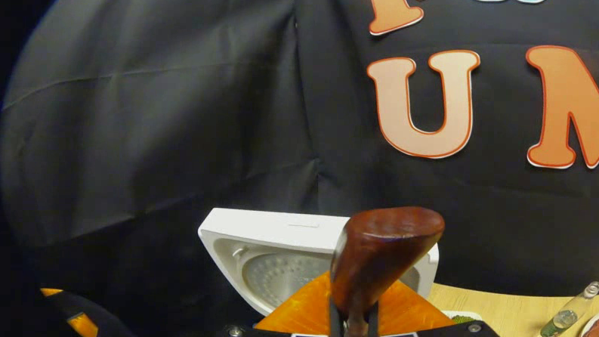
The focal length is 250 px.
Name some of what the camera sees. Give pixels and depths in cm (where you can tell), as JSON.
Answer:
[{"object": "spoon", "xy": [383, 254], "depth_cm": 6.5}, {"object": "cooker lid", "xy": [266, 261]}]

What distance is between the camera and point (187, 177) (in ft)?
1.250

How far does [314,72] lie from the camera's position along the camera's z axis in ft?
1.599

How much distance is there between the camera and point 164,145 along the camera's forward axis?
0.351 metres

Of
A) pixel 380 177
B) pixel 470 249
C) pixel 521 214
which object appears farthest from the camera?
pixel 380 177

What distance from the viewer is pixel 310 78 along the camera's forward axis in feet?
1.638

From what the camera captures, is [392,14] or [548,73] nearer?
[548,73]

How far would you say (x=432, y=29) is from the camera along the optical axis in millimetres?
278

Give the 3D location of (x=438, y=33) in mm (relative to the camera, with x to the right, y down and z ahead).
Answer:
(201, -238, 272)

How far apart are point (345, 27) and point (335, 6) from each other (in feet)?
0.251

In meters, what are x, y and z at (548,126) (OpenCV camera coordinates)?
(0.310, -0.060, 0.181)

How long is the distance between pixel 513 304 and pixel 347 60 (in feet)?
1.869

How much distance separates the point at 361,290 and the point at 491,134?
1.027 ft

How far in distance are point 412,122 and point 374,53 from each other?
0.161 metres

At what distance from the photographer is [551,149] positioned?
18.3 centimetres

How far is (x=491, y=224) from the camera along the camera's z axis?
276 millimetres

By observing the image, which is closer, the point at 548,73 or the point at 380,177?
the point at 548,73

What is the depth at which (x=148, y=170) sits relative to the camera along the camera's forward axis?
33.7cm
